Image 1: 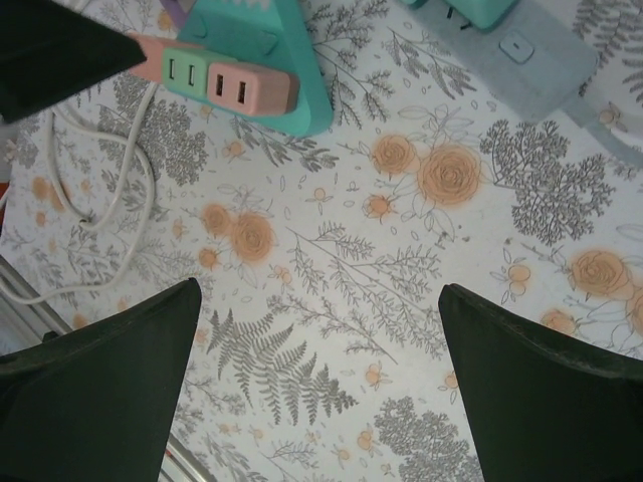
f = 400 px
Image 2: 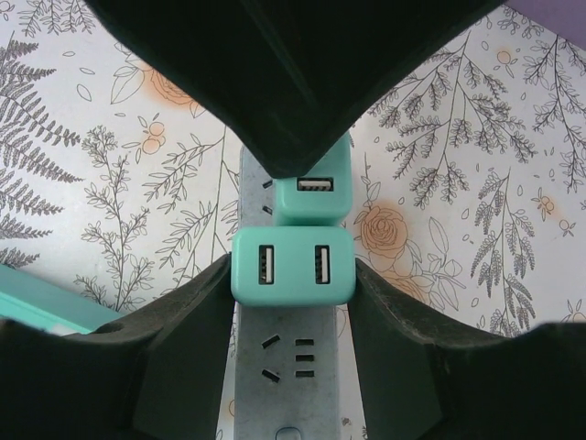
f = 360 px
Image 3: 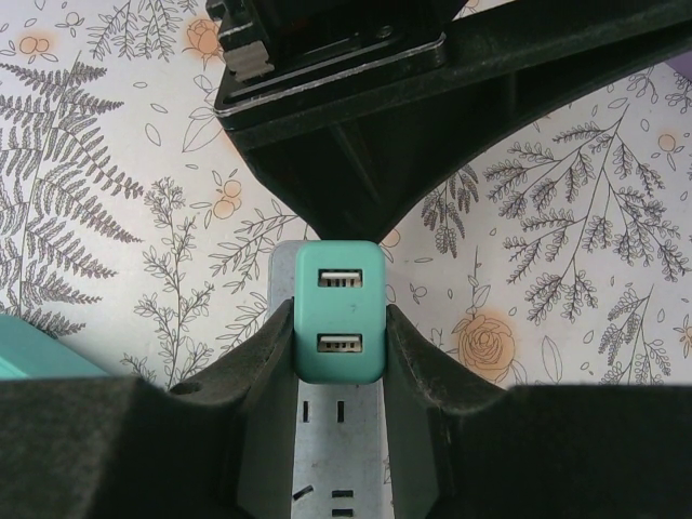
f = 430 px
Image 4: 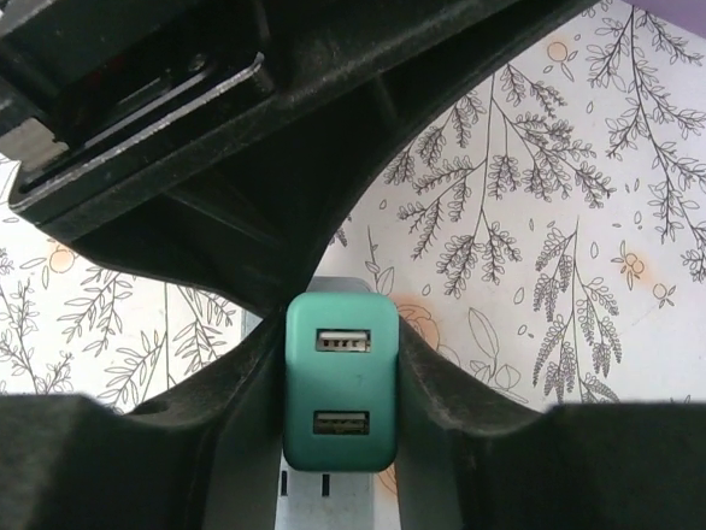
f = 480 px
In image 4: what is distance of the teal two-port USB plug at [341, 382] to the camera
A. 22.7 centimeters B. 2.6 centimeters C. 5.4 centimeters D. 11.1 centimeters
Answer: D. 11.1 centimeters
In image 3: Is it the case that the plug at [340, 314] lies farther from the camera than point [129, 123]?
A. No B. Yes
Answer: A. No
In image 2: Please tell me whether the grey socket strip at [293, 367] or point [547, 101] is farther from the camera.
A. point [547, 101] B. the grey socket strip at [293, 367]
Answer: A. point [547, 101]
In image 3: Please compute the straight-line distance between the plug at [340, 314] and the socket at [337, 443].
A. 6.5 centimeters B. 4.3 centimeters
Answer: A. 6.5 centimeters
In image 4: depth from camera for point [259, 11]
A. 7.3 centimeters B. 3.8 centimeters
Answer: A. 7.3 centimeters
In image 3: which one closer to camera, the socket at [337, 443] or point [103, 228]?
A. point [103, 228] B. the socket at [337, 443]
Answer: B. the socket at [337, 443]
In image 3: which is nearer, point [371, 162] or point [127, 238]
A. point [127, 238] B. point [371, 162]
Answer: B. point [371, 162]
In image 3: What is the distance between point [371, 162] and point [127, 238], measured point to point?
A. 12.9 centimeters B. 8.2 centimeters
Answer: A. 12.9 centimeters
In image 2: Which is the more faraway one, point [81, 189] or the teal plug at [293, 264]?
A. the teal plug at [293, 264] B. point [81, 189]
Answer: B. point [81, 189]
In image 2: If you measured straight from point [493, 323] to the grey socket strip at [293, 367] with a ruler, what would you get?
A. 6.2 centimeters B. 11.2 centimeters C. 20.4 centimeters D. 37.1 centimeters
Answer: B. 11.2 centimeters
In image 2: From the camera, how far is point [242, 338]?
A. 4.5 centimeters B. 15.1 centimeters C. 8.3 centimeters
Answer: B. 15.1 centimeters
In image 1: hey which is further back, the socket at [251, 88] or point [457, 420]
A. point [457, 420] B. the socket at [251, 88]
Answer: A. point [457, 420]
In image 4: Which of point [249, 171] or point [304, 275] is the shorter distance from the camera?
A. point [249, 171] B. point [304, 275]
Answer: A. point [249, 171]
